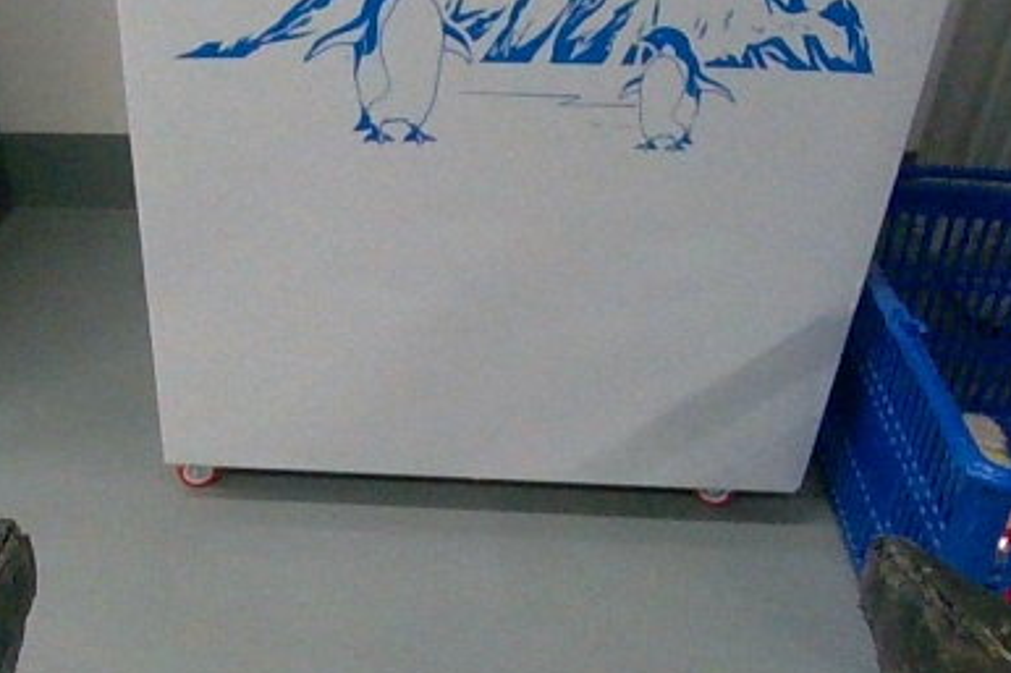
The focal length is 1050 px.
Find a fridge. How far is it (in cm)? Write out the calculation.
Location: (530, 17)
Opposite edges: (129, 98), (918, 98)
Size in pixels = 918 - 129 = 789 px
True size: about 48.8 cm
Depth = focal length * true size / size in pixels = 1050 * 48.8 / 789 = 64.9 cm
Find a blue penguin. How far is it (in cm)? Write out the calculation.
Location: (671, 82)
Opposite edges: (629, 51), (690, 126)
Size in pixels = sqrt((690 - 629)^2 + (126 - 51)^2) = 97 px
True size: about 6.2 cm
Depth = focal length * true size / size in pixels = 1050 * 6.2 / 97 = 67.1 cm
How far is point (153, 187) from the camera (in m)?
0.699
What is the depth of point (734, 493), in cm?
85.6
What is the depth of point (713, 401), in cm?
75.7
